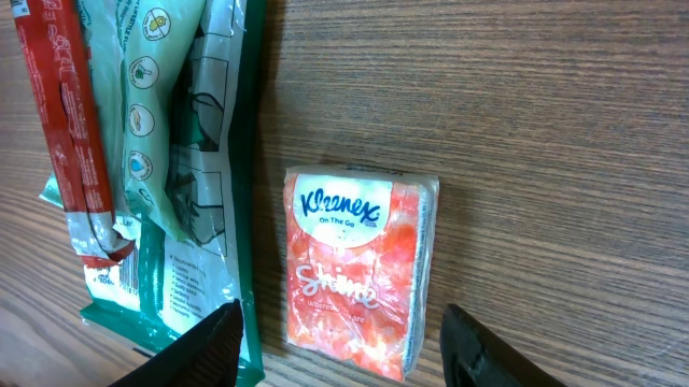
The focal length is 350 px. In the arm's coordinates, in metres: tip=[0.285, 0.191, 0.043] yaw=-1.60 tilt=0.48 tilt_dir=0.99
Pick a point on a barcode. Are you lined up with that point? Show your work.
Barcode: at (132, 270)
Spot straight below the gripper: (374, 280)
Gap right in the image ≈ -0.152 m
Gap up in the image ≈ -0.029 m (as if seen from straight overhead; perspective puts the point's pixel above the landing spot)
Image right, in the arm's axes = (cos(yaw), sin(yaw)) = (cos(-1.60), sin(-1.60)) = (-0.029, -1.000)
Image up, in the arm's axes = (-sin(yaw), cos(yaw)) = (1.000, -0.029)
Move = gap right × image right + gap up × image up = -0.152 × (-0.029, -1.000) + (-0.029) × (1.000, -0.029) = (-0.025, 0.153) m
Goal = tip + move = (0.285, 0.191) + (-0.025, 0.153) = (0.260, 0.344) m
Distance to move = √((-0.025)² + 0.153²) = 0.155 m
Lined up (within 0.02 m)? 0.155 ≥ 0.02, so no
